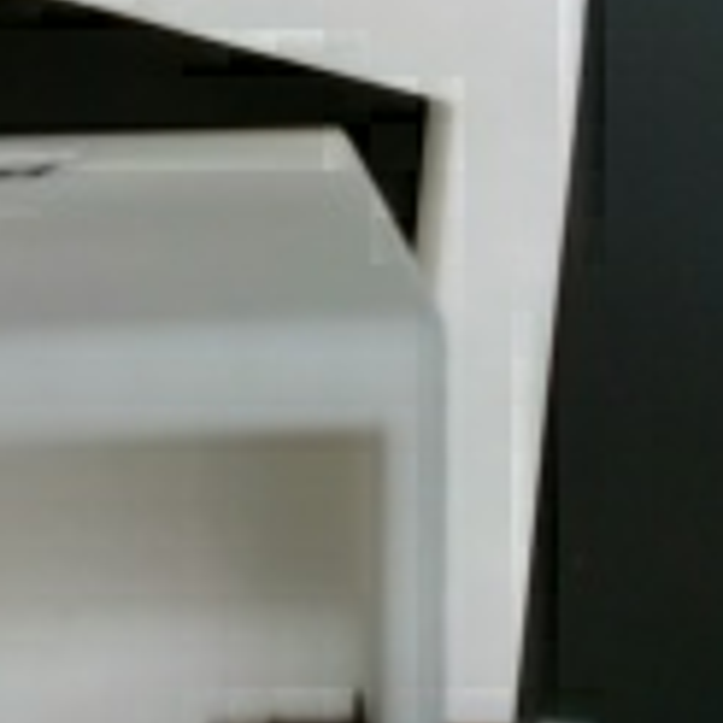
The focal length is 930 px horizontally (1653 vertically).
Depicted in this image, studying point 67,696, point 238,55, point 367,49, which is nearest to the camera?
point 67,696

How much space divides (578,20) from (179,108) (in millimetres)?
76

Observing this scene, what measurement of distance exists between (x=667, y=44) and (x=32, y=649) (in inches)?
5.45

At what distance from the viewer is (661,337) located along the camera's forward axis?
19.1 centimetres

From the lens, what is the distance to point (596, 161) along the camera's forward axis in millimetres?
186

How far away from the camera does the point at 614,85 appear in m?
0.185

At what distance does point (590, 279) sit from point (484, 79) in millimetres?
48

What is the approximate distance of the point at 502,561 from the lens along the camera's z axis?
159mm

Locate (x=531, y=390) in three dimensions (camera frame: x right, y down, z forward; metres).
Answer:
(0.029, 0.003, 0.157)

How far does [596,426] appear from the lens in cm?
19.1

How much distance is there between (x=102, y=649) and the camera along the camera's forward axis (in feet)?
0.331

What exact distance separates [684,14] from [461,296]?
6.4 cm

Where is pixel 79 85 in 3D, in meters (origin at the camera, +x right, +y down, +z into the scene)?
(-0.054, -0.030, 0.176)

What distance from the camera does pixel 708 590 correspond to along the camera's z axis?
0.197 meters

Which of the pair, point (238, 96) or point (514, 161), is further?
point (238, 96)

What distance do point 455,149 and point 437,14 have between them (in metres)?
0.013

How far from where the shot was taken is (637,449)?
19.3 centimetres

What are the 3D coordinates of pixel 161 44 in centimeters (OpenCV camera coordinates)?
(-3.9, -3.4, 17.7)

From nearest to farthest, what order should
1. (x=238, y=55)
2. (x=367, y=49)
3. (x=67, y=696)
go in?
(x=67, y=696) → (x=367, y=49) → (x=238, y=55)

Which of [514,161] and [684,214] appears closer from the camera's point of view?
[514,161]

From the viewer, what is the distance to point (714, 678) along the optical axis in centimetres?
19.9

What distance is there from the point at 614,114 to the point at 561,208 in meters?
0.037
